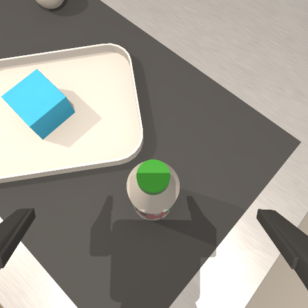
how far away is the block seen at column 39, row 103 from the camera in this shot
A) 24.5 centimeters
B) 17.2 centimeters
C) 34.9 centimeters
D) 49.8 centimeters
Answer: C)
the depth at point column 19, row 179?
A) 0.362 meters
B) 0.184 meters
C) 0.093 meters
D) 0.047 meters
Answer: A)
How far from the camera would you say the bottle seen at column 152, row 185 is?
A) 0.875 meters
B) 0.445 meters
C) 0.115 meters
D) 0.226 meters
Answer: D)
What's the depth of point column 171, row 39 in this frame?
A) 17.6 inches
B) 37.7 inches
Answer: A)
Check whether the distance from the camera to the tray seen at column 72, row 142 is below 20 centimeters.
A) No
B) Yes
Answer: A)
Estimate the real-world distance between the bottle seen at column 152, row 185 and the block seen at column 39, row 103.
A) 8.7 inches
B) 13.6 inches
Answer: A)
